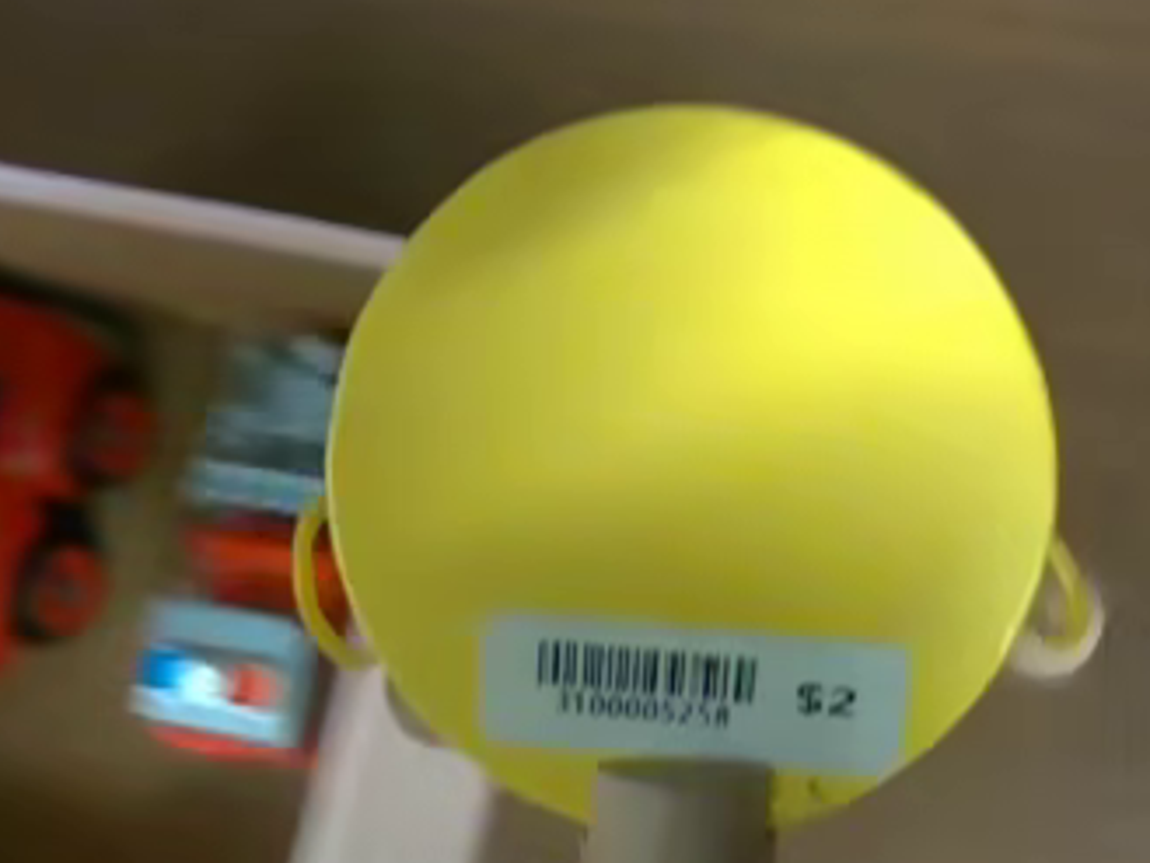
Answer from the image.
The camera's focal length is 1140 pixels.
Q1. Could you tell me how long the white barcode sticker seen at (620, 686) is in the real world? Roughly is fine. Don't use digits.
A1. three centimetres

